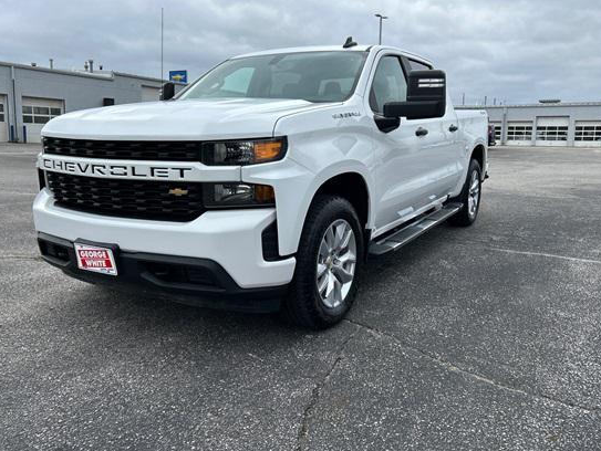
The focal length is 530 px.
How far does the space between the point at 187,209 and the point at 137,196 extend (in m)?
0.33

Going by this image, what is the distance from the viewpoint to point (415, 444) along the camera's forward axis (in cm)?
228

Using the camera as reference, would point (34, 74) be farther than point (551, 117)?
No

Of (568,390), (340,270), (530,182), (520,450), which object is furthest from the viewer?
(530,182)

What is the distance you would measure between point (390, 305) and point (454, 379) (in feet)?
3.65

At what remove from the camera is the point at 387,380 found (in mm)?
2816

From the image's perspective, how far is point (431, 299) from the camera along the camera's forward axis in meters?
4.08

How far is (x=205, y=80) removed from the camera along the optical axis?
4.74 meters

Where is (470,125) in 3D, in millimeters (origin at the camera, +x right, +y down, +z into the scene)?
(2072, -1219, 6441)

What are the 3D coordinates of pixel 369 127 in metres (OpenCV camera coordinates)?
(0.48, -0.69, 3.73)

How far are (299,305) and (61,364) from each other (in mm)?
1373

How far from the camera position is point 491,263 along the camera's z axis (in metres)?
5.15

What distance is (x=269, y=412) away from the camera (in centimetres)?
252

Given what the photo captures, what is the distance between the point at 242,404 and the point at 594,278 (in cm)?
360

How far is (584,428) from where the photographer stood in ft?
7.95

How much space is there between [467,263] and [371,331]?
205cm

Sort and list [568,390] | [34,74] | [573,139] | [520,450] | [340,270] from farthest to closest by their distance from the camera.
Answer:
[573,139] > [34,74] > [340,270] > [568,390] > [520,450]

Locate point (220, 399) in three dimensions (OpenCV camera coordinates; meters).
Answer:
(-0.39, 0.86, 2.63)

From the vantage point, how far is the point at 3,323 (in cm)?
354

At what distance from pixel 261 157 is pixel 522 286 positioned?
9.10 ft

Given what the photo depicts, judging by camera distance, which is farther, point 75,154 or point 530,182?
point 530,182

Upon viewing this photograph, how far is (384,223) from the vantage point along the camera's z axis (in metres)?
4.21

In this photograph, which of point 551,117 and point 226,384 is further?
point 551,117
